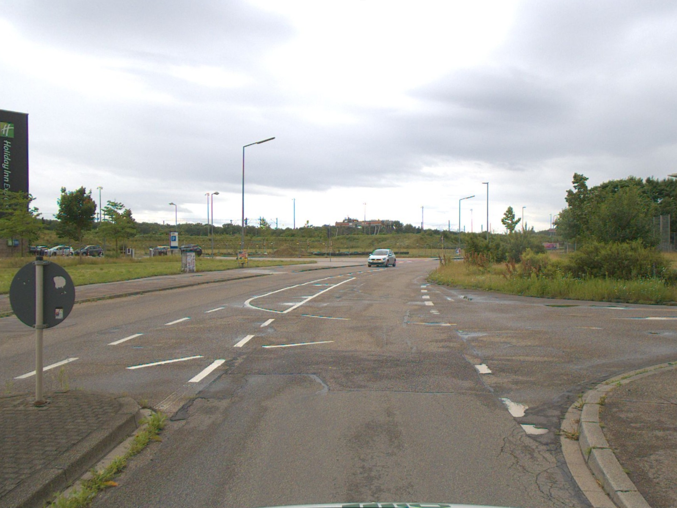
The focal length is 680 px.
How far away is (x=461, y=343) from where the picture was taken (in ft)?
38.5

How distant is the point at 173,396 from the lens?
7524 mm

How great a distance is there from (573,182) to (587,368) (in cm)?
3410

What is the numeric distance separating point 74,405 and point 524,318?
11.9 m

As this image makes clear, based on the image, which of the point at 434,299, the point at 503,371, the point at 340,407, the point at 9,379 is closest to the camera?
the point at 340,407

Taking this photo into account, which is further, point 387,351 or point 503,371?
point 387,351

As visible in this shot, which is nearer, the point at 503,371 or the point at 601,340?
the point at 503,371

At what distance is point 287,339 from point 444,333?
3.07 metres

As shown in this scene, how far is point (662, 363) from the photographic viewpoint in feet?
32.5

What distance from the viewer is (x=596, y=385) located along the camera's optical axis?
27.5 feet

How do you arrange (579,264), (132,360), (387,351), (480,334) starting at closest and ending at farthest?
(132,360) < (387,351) < (480,334) < (579,264)

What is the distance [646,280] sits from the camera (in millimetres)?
23405

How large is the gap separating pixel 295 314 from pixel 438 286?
13432 millimetres

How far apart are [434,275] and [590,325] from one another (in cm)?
2077

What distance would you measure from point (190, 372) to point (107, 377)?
101 cm

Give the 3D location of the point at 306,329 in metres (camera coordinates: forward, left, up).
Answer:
(13.87, 0.64, -1.45)

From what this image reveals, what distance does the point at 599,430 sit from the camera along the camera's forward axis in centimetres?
560

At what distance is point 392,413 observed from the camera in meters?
6.64

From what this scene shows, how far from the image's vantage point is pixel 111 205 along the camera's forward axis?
221 ft

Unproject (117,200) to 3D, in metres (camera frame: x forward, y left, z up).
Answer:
(66.98, 21.41, 4.95)

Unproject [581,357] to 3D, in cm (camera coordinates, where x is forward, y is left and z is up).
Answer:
(1041, -374, -151)

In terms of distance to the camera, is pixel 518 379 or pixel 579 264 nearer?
pixel 518 379

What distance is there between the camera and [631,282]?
23.4 m
